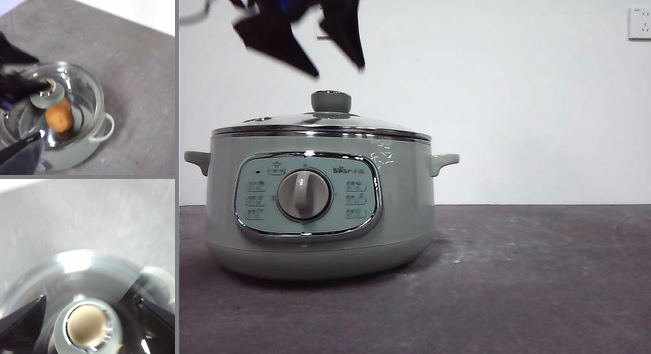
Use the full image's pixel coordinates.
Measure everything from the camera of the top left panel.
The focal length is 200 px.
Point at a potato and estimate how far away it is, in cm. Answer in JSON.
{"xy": [60, 117], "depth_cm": 46.8}
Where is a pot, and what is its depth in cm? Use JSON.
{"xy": [88, 148], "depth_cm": 45.0}
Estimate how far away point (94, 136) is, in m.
0.426
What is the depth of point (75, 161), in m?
0.457
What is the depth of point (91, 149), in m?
0.471
